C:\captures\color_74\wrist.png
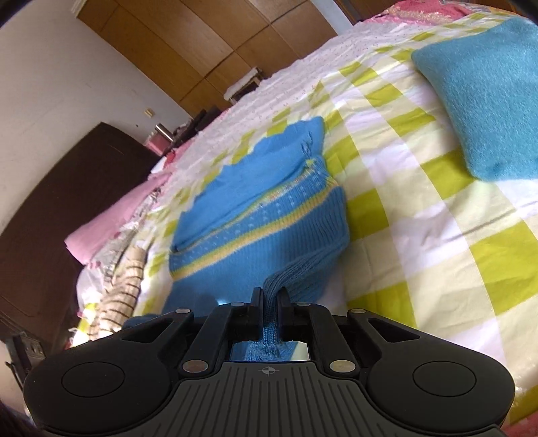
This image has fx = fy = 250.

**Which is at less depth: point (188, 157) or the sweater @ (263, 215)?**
sweater @ (263, 215)

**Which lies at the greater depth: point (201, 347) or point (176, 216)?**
point (176, 216)

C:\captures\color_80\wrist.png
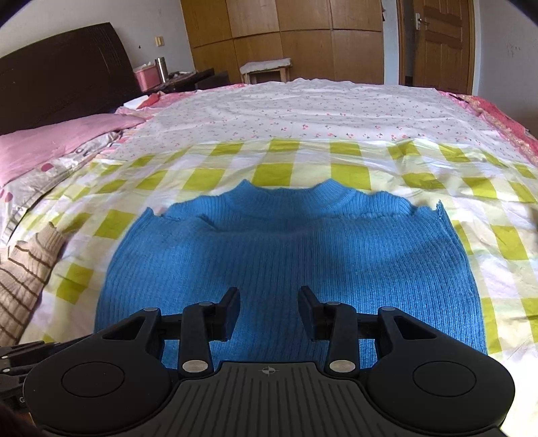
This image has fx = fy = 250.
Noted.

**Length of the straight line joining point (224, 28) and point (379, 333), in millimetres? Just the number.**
2420

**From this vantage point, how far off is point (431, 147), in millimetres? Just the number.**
391

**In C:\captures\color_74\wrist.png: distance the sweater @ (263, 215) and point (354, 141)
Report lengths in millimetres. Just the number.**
165

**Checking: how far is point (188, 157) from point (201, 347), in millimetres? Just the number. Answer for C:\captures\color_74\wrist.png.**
1255

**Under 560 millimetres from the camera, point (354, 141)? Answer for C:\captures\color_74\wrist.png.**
yes

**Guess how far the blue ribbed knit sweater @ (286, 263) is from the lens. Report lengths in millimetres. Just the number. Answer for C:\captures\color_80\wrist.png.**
214

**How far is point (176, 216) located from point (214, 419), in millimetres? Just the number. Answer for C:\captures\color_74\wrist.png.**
657

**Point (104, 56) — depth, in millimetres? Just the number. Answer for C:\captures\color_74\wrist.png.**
1617

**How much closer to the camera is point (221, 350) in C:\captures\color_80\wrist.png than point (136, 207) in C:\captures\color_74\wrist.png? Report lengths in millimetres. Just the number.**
911

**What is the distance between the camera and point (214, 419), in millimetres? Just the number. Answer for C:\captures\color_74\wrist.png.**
40

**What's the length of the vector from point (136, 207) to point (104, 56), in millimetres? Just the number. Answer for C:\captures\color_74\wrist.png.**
1997

